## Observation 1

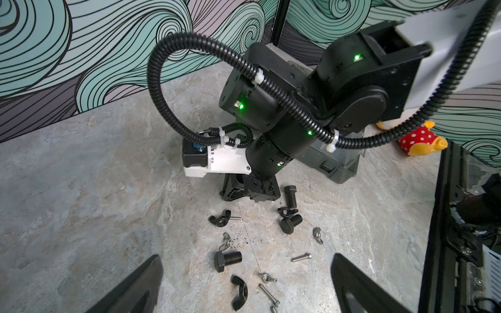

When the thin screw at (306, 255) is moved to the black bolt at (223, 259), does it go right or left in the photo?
left

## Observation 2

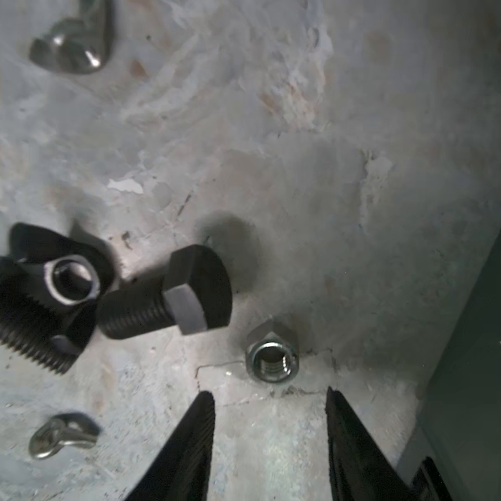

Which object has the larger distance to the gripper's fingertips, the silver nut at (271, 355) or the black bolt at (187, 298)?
black bolt

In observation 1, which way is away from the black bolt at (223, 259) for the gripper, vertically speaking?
up

